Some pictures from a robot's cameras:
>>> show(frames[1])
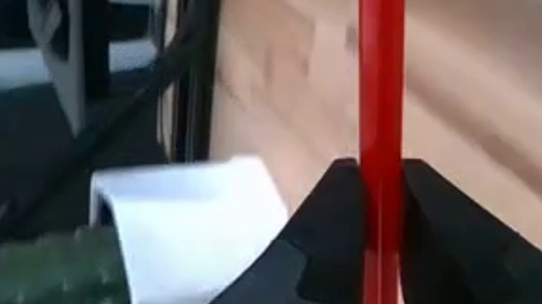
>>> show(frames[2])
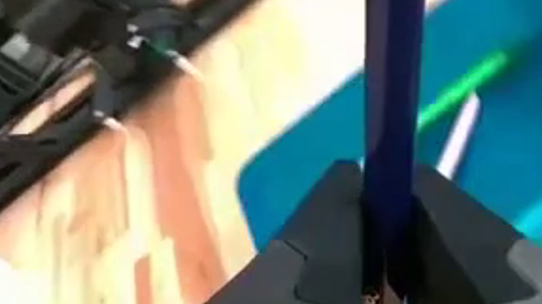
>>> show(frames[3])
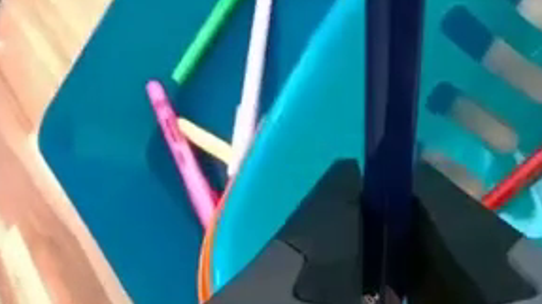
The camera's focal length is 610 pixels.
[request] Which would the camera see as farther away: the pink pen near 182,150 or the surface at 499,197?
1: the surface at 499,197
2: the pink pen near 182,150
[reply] 2: the pink pen near 182,150
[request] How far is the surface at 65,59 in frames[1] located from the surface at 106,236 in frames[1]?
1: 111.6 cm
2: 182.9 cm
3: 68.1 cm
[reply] 3: 68.1 cm
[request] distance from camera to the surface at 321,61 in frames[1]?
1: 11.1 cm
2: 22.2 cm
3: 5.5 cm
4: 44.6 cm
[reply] 4: 44.6 cm
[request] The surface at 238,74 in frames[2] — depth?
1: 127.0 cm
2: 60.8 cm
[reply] 2: 60.8 cm
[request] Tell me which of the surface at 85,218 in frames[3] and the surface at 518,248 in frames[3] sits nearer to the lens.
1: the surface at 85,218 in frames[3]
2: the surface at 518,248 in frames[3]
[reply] 2: the surface at 518,248 in frames[3]
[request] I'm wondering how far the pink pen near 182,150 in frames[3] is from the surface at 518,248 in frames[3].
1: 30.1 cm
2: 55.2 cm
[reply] 1: 30.1 cm
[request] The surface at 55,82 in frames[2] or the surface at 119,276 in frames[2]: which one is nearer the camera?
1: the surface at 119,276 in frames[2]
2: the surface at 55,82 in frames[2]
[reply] 1: the surface at 119,276 in frames[2]
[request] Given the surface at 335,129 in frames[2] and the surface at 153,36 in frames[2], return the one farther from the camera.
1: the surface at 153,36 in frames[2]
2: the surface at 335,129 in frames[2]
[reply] 1: the surface at 153,36 in frames[2]
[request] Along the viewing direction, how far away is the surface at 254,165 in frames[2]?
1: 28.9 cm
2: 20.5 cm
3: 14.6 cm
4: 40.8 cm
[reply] 4: 40.8 cm
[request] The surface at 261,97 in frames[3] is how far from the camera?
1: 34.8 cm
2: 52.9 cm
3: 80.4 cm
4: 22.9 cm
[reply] 1: 34.8 cm
